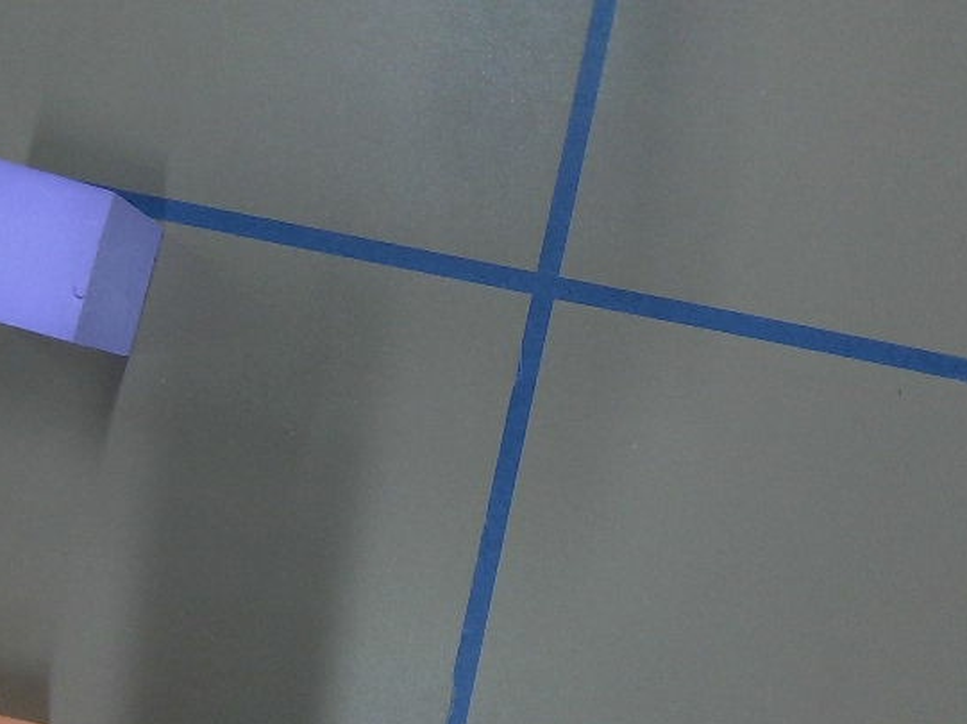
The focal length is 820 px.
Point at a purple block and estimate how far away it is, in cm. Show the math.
Position in the image: (47, 254)
Opposite edges: (25, 327), (67, 179)
Span in the image = √((67 - 25)² + (327 - 179)²) = 154 px
True span ≈ 5.9 cm
Depth = focal length · true span / span in the image = 820 · 5.9 / 154 = 31.4 cm
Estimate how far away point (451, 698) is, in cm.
36.9
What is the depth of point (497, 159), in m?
0.372
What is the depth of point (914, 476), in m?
0.367
